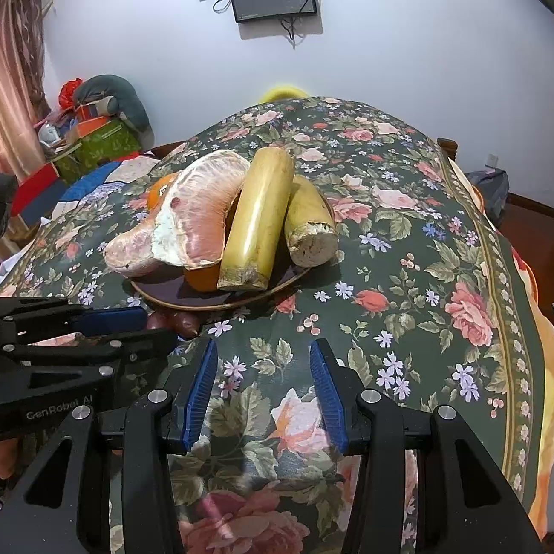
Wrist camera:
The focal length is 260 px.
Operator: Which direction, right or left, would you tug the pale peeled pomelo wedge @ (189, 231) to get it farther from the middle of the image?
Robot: left
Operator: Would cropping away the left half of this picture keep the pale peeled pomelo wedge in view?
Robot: no
